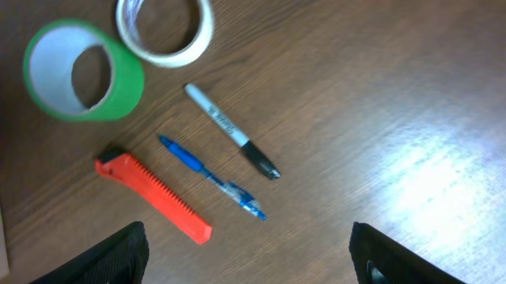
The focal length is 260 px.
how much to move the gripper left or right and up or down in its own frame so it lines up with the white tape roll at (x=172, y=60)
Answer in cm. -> 7.9 cm left and 3.9 cm up
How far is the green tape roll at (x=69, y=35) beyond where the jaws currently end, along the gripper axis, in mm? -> 188 mm
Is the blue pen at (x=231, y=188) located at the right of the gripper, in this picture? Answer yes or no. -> no
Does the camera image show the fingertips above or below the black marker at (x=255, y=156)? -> below
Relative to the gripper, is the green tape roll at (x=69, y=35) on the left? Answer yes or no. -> yes
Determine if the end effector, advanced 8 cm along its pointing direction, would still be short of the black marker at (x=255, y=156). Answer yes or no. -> yes
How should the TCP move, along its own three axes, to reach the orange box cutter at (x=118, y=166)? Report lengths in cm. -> 14.0 cm left, 6.4 cm down and 16.2 cm forward
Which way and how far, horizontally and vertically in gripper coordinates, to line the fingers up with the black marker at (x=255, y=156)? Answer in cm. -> 0.4 cm right and 5.4 cm down
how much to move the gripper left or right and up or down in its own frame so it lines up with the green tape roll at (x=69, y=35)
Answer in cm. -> 17.4 cm left and 6.3 cm up
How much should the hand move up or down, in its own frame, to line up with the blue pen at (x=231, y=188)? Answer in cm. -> 9.2 cm down
